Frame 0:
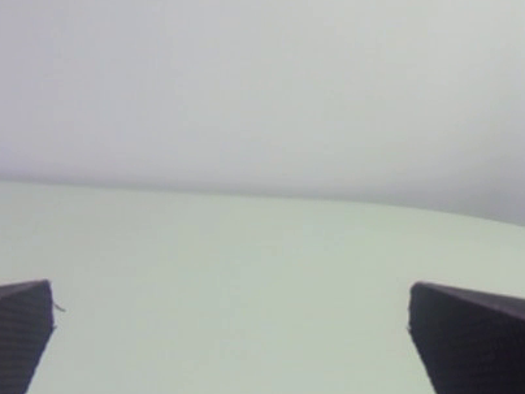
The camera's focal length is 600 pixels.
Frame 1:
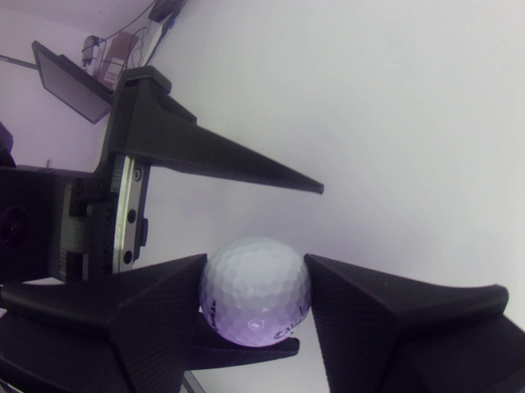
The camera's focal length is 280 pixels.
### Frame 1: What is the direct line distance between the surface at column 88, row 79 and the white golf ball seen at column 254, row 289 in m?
0.880 metres

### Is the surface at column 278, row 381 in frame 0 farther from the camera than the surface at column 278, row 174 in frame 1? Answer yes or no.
Yes

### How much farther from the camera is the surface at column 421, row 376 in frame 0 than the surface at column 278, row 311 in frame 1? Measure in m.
0.307 metres

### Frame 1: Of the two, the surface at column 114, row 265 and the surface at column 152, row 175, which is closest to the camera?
The surface at column 114, row 265

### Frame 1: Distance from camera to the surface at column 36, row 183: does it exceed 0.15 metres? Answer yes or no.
No

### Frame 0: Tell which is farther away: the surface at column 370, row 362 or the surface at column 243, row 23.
The surface at column 243, row 23

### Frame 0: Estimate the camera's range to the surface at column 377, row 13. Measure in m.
0.755 metres

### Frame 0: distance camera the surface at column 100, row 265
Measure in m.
0.561 metres

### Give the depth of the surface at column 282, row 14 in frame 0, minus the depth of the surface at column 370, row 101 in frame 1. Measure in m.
0.536 metres

